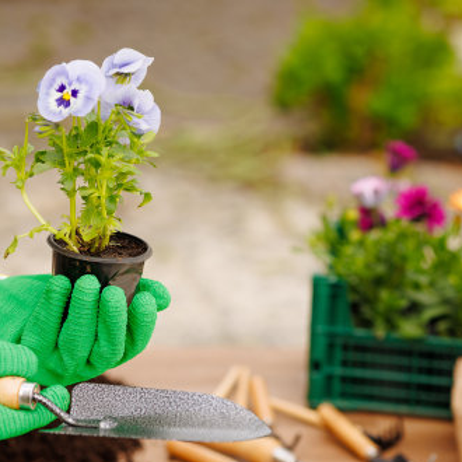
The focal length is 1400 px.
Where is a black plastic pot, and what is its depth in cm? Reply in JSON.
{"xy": [101, 265], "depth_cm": 121.9}
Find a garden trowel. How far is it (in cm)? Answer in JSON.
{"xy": [130, 410], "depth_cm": 124.0}
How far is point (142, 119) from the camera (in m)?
1.230
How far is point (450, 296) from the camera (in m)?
1.764
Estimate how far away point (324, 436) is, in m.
1.676
